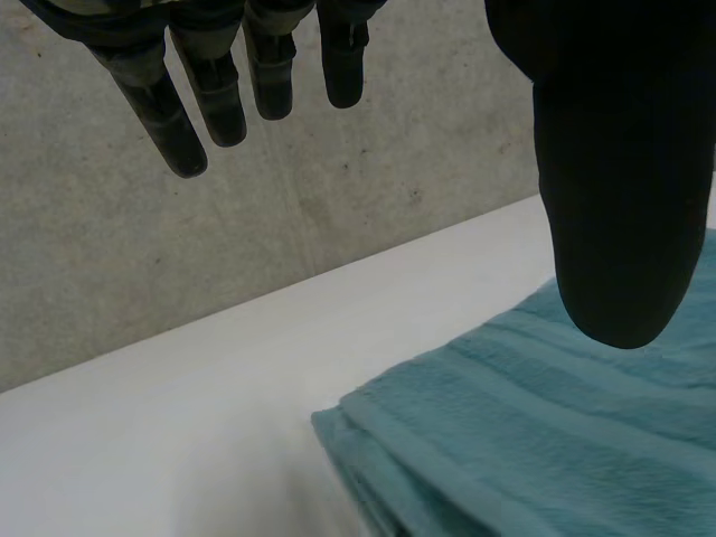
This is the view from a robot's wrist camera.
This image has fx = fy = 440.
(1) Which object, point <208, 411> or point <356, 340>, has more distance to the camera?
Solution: point <356, 340>
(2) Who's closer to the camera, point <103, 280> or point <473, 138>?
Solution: point <103, 280>
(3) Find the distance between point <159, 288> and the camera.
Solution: 0.616 m
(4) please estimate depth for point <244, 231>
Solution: 0.650 m
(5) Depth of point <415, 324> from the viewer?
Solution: 0.455 m
